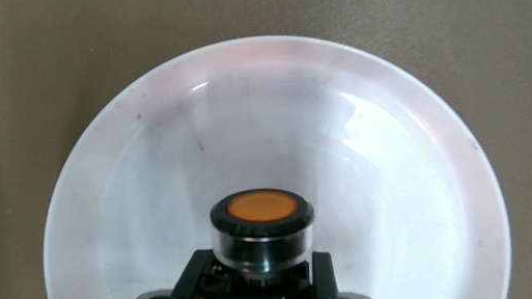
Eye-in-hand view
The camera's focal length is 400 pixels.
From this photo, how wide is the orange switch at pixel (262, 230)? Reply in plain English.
Best guess: 3.1 centimetres.
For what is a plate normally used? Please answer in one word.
Serving
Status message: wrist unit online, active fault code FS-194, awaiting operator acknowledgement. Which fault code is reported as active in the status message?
The active fault code is FS-194.
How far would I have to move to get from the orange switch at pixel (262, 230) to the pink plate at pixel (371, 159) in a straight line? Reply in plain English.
Around 6.1 centimetres, point to point.
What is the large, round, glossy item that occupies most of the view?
It is a pale plate or shallow dish.
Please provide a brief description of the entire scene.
A round, pale dish with a glossy surface rests on a plain brownish surface. In front of it, at the bottom of the view, dark gripper fingers are positioned around a cylindrical object with a black rim, a silvery band and an orange top.
